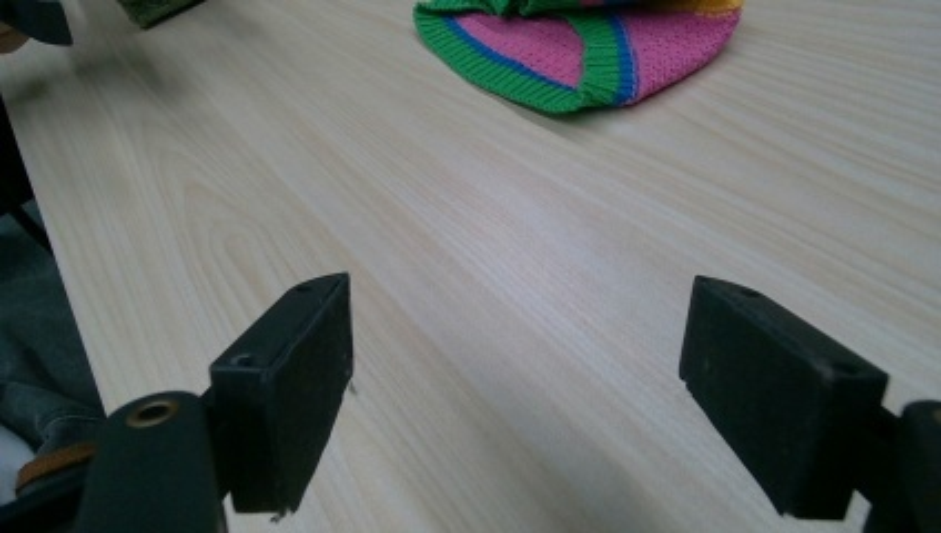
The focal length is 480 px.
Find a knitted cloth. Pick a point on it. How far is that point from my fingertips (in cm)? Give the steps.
Where the fingertips would meet: at (508, 294), depth ≈ 11.2 cm
Knitted cloth: at (567, 56), depth ≈ 24.4 cm
Ahead = object depth − fingertip depth = 24.4 − 11.2 = 13.2 cm
Right of the fingertips ≈ 4.0 cm
Down from the fingertips ≈ -11.3 cm
Distance = √(ahead² + right² + down²) = √(13.2² + 4.0² + (-11.3)²) = 17.8 cm
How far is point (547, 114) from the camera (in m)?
0.224
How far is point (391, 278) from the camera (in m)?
0.187
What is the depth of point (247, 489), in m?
0.067
